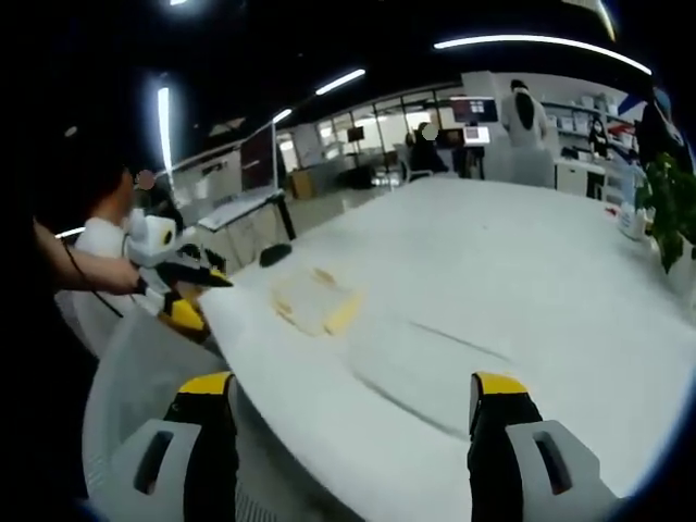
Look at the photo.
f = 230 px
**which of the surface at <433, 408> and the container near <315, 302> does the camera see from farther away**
The container near <315, 302> is deeper.

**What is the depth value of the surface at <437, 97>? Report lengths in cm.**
365.6 centimeters.

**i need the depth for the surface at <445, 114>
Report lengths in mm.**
3790 millimeters from the camera.

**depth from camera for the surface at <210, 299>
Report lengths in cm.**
Maybe 49.7 centimeters.

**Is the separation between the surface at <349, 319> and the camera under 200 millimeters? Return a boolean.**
false

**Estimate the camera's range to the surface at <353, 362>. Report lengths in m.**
The depth is 0.275 meters.

